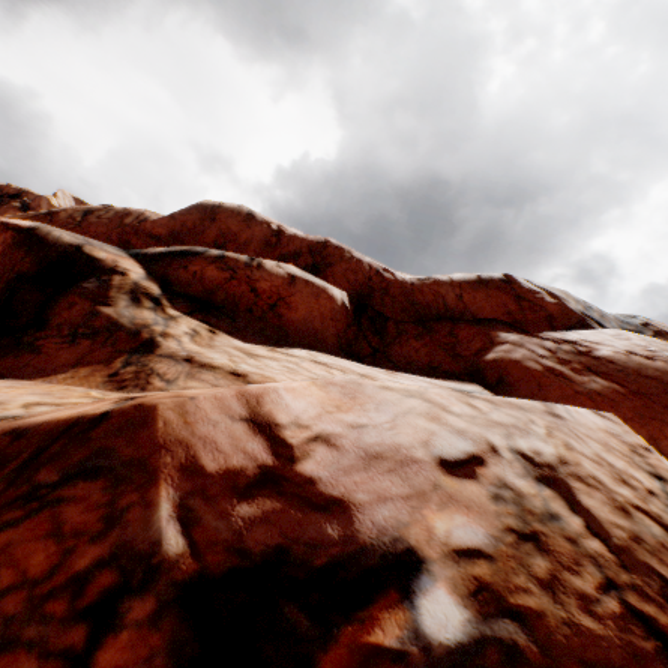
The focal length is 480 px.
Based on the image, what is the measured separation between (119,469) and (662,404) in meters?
15.1

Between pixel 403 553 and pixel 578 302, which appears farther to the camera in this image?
pixel 578 302

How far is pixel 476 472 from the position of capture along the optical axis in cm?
461

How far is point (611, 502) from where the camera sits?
4.68 m

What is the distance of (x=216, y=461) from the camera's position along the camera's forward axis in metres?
3.88

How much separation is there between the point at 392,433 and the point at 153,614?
9.21ft

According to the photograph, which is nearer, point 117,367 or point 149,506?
point 149,506

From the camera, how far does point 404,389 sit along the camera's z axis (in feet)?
19.6

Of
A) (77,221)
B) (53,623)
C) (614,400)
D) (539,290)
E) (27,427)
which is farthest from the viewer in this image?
(77,221)

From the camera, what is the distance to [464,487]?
434cm

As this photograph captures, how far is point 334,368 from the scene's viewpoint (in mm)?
11967

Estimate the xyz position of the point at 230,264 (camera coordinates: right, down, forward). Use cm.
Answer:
(-326, -215, 1494)

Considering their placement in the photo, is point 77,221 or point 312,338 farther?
point 77,221

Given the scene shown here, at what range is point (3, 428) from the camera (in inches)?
178

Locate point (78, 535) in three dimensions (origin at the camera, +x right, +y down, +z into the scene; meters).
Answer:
(-1.74, 1.37, 3.21)

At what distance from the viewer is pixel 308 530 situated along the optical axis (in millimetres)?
3482

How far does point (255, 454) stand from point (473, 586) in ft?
6.39

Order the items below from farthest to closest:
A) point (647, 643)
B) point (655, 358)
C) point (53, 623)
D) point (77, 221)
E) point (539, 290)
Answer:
1. point (77, 221)
2. point (539, 290)
3. point (655, 358)
4. point (647, 643)
5. point (53, 623)

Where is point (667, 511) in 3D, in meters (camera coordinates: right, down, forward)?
(3.43, 1.83, 5.08)

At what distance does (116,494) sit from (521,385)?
1325 cm

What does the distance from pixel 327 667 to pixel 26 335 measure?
11.0m

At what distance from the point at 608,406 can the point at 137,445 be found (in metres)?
13.7

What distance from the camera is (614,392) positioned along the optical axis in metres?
14.2
